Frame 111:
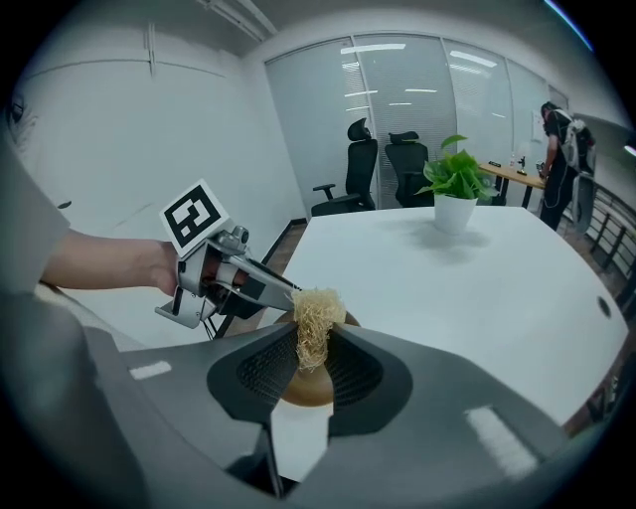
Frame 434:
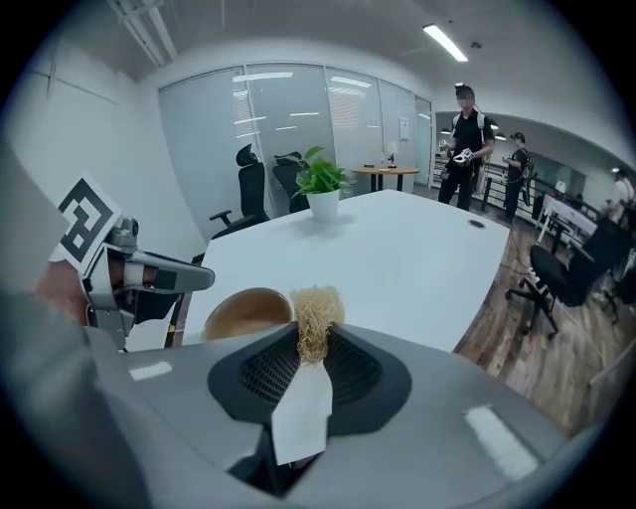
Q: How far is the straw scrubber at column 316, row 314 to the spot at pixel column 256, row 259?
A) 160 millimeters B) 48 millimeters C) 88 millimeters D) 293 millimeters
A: D) 293 millimeters
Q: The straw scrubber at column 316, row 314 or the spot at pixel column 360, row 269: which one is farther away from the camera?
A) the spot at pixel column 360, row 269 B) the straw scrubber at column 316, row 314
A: A) the spot at pixel column 360, row 269
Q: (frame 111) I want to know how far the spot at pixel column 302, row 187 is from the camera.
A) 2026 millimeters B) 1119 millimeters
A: A) 2026 millimeters
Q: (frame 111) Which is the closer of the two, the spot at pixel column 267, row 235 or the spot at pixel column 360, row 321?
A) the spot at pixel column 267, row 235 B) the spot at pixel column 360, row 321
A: B) the spot at pixel column 360, row 321
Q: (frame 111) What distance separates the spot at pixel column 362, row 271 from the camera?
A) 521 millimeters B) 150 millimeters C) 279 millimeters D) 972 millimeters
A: C) 279 millimeters
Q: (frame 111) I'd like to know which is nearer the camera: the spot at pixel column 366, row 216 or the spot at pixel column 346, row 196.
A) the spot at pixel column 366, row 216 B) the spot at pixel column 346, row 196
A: A) the spot at pixel column 366, row 216
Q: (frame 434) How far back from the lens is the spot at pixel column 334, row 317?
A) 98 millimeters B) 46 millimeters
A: A) 98 millimeters
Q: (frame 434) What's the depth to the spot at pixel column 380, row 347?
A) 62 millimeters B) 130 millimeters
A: A) 62 millimeters
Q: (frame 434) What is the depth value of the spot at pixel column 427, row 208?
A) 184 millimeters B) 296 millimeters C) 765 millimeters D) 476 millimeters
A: D) 476 millimeters
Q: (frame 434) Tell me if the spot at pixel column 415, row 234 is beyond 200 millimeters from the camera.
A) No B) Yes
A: B) Yes
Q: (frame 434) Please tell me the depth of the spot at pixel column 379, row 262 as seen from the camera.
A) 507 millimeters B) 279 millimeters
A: B) 279 millimeters
